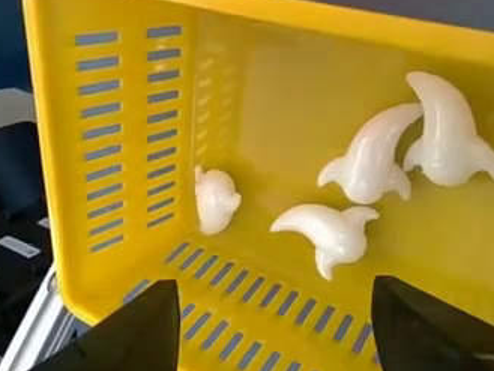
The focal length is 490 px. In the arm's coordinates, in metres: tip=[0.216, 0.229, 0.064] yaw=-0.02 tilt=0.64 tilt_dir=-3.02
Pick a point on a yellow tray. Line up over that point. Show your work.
Yellow tray: at (212, 75)
Spot straight below the gripper: (374, 219)
Error right in the picture ≈ -0.061 m
Error up in the picture ≈ 0.038 m
Picture right, in the arm's axes = (cos(yaw), sin(yaw)) = (cos(-0.02), sin(-0.02)) = (1.000, -0.020)
Picture up, in the arm's axes = (-sin(yaw), cos(yaw)) = (0.020, 1.000)
Move = error right × picture right + error up × picture up = -0.061 × (1.000, -0.020) + 0.038 × (0.020, 1.000) = (-0.060, 0.039) m
New position = tip + move = (0.216, 0.229) + (-0.060, 0.039) = (0.156, 0.268) m
Distance to move = √((-0.060)² + 0.039²) = 0.072 m
Lined up before the move (within 0.02 m)? 0.072 ≥ 0.02, so no
